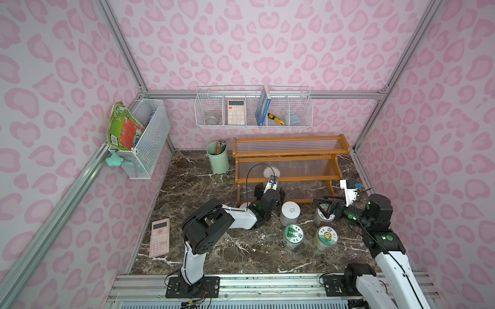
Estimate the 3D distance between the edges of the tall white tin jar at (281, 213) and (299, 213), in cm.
8.2
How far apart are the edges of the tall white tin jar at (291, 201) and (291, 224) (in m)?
0.100
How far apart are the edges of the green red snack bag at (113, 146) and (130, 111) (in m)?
0.176
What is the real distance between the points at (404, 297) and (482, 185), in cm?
45.5
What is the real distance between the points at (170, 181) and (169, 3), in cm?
80.1
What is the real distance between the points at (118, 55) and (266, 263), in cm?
106.1
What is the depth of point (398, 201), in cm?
93.5
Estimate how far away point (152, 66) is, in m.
0.882
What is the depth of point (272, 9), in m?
0.740
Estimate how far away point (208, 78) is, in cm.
93.5
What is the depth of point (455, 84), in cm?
67.0
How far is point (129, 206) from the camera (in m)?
0.866
